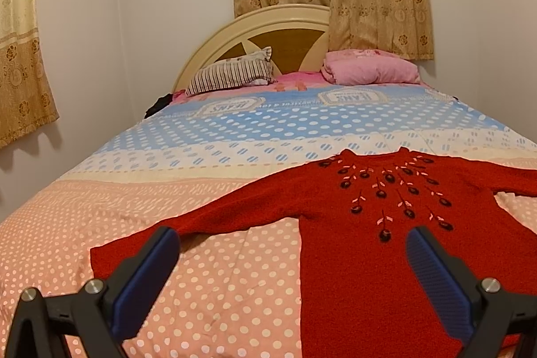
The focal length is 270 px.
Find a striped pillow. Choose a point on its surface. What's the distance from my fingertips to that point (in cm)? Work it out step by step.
Where the fingertips would meet: pixel (289, 222), depth ≈ 13.1 cm
Striped pillow: pixel (247, 70), depth ≈ 177.1 cm
Ahead = object depth − fingertip depth = 177.1 − 13.1 = 164.0 cm
Right of the fingertips ≈ -28.1 cm
Down from the fingertips ≈ -58.0 cm
Total distance = √(ahead² + right² + down²) = √(164.0² + (-28.1)² + (-58.0)²) = 176.2 cm
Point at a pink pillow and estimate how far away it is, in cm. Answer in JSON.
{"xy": [351, 66], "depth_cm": 151.9}
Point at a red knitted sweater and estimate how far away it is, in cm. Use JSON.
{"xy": [373, 332], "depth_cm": 23.2}
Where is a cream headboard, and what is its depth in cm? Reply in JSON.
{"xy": [294, 30], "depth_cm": 187.8}
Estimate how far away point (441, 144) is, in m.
0.659
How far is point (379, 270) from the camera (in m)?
0.310
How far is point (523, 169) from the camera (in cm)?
45.5
